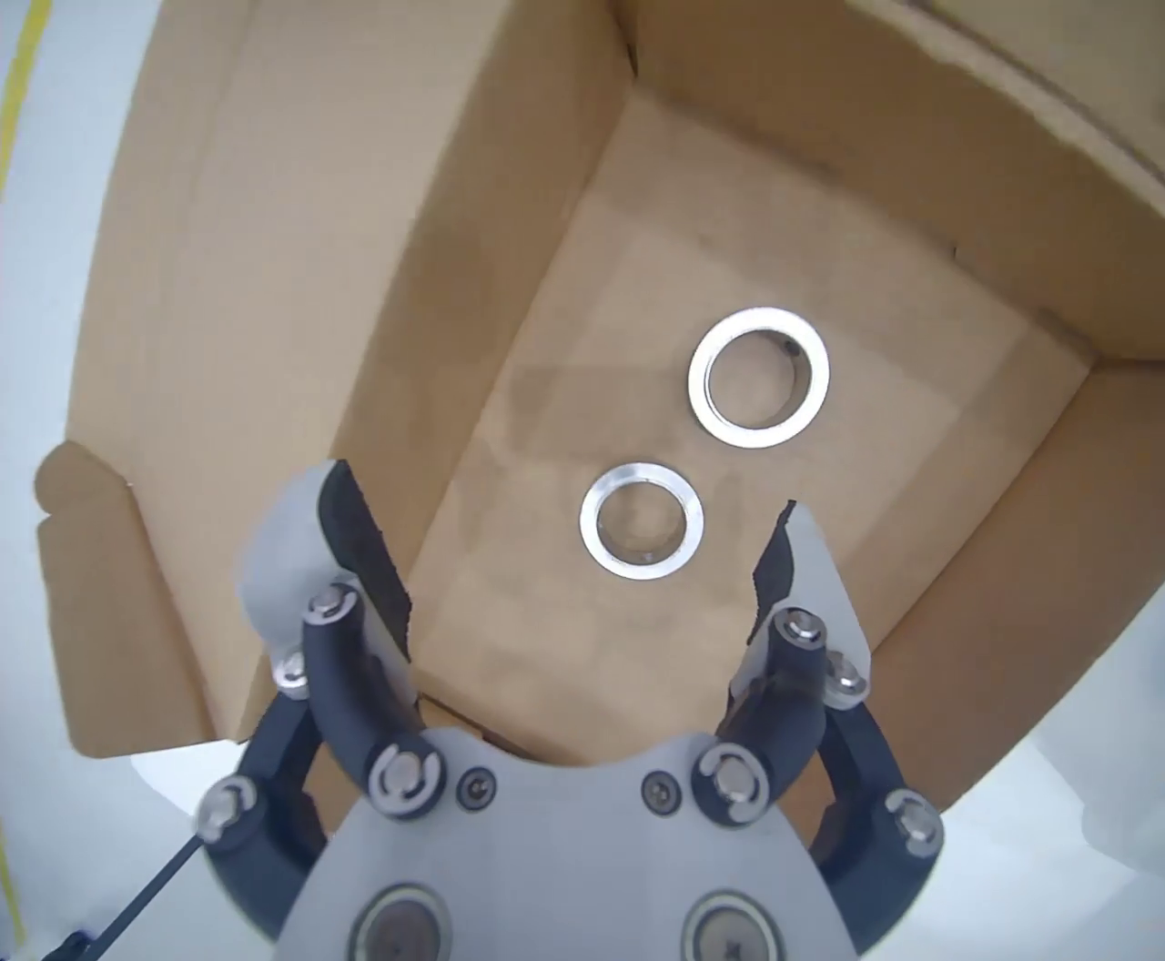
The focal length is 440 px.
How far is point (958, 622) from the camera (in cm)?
15.8
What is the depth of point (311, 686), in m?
0.072
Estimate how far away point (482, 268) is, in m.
0.146
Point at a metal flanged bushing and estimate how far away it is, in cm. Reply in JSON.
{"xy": [795, 331], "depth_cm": 15.0}
